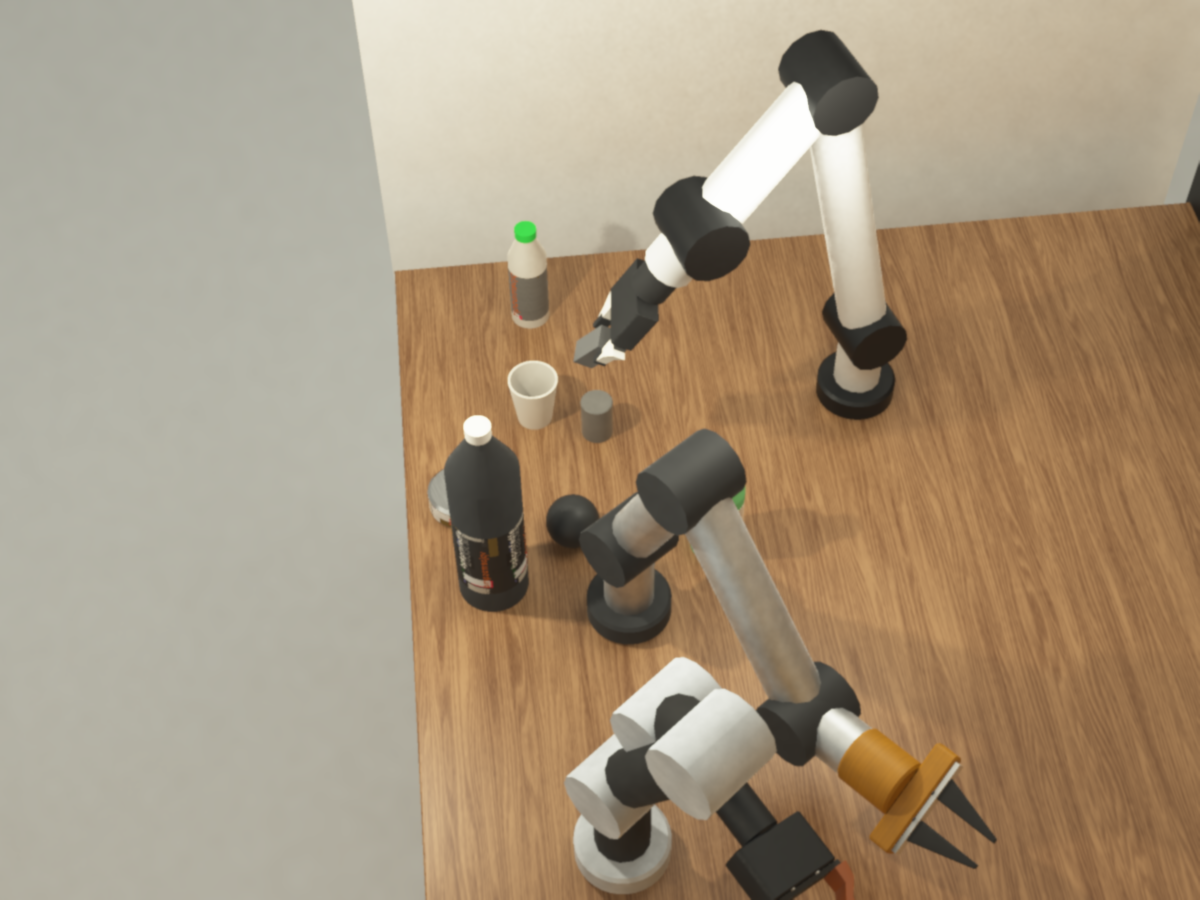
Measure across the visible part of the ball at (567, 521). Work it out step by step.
True size ~ 6.5 cm
Endpoints: (555, 541), (583, 497)
Apparent size = sqrt((583 - 555)**2 + (541 - 497)**2) = 52 px
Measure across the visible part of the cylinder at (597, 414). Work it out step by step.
True size ~ 7.1 cm
Endpoints: (597, 390), (597, 442)
Apparent size = 442 - 390 = 52 px
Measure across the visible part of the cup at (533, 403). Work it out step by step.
True size ~ 9.1 cm
Endpoints: (533, 361), (533, 429)
Apparent size = 429 - 361 = 68 px
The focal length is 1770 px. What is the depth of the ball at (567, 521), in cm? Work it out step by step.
Distance = focal length * true size / apparent size = 1770 * 6.5 / 52 = 221.2 cm
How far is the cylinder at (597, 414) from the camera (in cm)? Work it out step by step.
Distance = focal length * true size / apparent size = 1770 * 7.1 / 52 = 241.7 cm
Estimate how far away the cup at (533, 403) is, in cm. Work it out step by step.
Distance = focal length * true size / apparent size = 1770 * 9.1 / 68 = 236.9 cm
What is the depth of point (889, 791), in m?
1.851
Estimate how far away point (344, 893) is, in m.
2.877
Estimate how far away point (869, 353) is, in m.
2.283
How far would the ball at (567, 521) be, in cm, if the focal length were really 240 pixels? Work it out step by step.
Distance = focal length * true size / apparent size = 240 * 6.5 / 52 = 30.0 cm
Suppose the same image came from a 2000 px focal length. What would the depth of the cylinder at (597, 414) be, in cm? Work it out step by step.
Distance = focal length * true size / apparent size = 2000 * 7.1 / 52 = 273.1 cm
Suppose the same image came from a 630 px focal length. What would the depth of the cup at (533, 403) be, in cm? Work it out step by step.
Distance = focal length * true size / apparent size = 630 * 9.1 / 68 = 84.3 cm
